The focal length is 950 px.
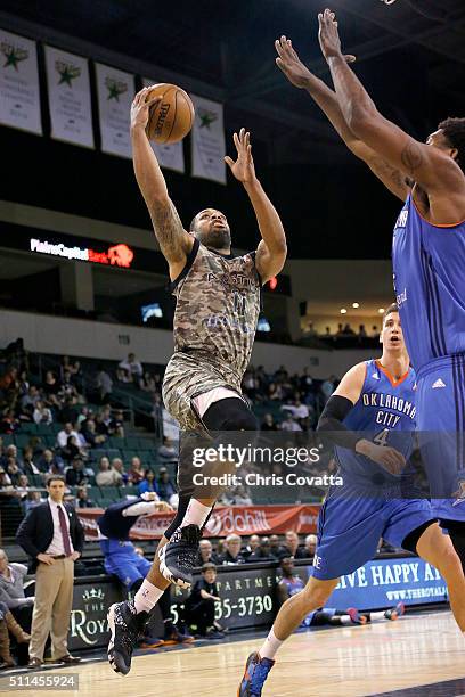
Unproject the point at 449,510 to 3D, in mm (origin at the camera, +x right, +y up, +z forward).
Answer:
(791, -591, 3455)

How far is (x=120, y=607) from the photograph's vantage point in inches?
213

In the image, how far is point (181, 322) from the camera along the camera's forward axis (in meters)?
5.26

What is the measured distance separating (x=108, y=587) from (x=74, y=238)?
15.3m

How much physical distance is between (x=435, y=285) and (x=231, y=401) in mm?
1335

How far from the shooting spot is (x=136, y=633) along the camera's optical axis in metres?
5.29

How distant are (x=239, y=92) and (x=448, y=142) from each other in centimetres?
2384

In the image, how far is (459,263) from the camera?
144 inches

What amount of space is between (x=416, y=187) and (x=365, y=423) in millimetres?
2554

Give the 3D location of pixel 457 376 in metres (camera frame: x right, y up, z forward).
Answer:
(0.85, -0.11, 3.59)

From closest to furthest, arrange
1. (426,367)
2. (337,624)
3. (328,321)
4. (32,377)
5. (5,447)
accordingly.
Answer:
(426,367) → (337,624) → (5,447) → (32,377) → (328,321)

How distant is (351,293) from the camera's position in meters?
36.7

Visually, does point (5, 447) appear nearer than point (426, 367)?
No

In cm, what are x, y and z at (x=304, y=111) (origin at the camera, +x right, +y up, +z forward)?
(226, 743, 2966)

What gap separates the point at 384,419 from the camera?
602 centimetres

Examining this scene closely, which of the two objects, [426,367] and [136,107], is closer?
[426,367]

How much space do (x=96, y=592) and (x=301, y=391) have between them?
18977mm

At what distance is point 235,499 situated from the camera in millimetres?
17922

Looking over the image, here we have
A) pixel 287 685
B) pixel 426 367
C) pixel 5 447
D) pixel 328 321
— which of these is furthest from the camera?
pixel 328 321

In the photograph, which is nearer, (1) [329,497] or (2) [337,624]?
(1) [329,497]

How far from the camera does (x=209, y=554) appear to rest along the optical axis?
524 inches

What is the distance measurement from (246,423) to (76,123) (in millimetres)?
16488

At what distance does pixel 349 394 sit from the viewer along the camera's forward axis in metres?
5.93
